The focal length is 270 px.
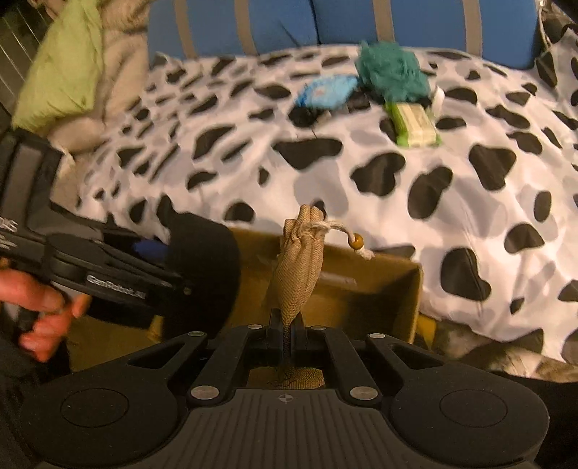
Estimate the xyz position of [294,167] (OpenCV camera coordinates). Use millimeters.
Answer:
(13, -112, 351)

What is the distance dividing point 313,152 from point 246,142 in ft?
0.386

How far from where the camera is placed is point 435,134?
30.0cm

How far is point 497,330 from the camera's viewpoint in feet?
0.812

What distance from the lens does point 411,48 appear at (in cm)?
45.8

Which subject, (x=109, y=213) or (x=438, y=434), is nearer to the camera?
(x=438, y=434)

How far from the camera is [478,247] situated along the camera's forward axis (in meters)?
0.237

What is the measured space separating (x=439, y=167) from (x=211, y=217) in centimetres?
31.7

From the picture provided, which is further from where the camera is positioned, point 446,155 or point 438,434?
point 446,155

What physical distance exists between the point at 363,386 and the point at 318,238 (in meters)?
0.106

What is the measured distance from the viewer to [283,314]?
12.9cm

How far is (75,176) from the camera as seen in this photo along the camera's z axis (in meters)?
0.650

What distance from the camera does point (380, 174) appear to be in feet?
0.995

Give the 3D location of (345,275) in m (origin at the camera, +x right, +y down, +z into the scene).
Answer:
(0.066, 0.026, 0.288)

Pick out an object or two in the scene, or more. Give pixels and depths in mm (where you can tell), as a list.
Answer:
- green pillow [61, 65]
- tan burlap drawstring pouch [299, 274]: 143 mm
- green-and-white packet [415, 124]: 312 mm
- blue cloth [325, 90]: 373 mm
- sponge [205, 260]
- cow-patterned blanket [451, 180]: 268 mm

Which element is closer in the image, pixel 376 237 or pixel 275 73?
pixel 376 237

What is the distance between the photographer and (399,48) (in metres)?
0.324

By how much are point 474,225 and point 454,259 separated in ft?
0.146
